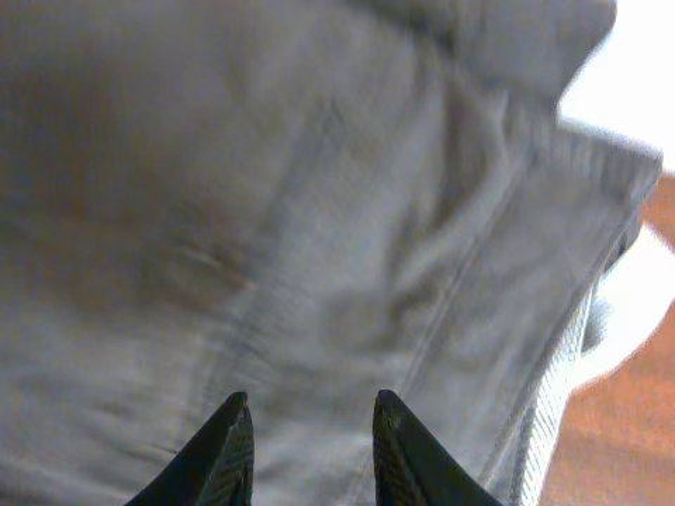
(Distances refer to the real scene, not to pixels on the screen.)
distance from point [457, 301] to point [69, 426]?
The distance of point [457, 301] from point [69, 426] is about 7.7 inches.
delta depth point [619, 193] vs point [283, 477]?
The distance from the camera to point [619, 193] exceeds that to point [283, 477] by 1.7 inches.
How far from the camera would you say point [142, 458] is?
The depth of point [142, 458] is 8.1 inches.
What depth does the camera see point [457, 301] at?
Point [457, 301] sits 9.2 inches from the camera.
